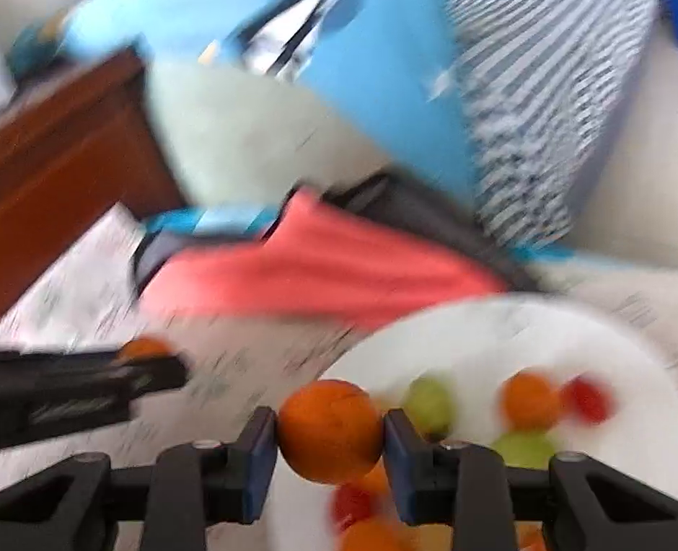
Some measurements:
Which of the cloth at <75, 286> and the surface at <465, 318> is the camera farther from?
the cloth at <75, 286>
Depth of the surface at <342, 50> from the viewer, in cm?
34.1 cm
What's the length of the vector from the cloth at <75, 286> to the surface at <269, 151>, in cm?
20.8 cm
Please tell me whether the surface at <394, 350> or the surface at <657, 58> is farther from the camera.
the surface at <657, 58>
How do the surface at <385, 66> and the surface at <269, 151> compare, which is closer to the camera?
the surface at <385, 66>
